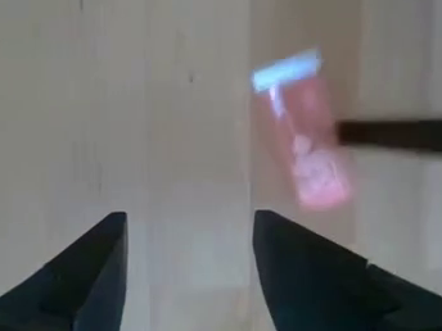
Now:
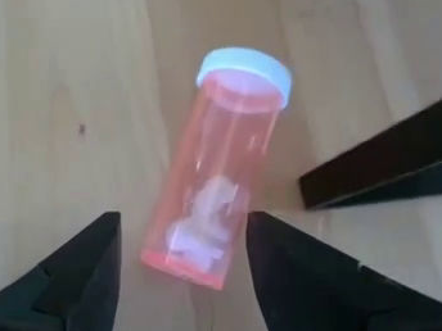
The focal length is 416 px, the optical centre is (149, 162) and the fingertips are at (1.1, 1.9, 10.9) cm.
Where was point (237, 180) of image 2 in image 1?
[308, 135]
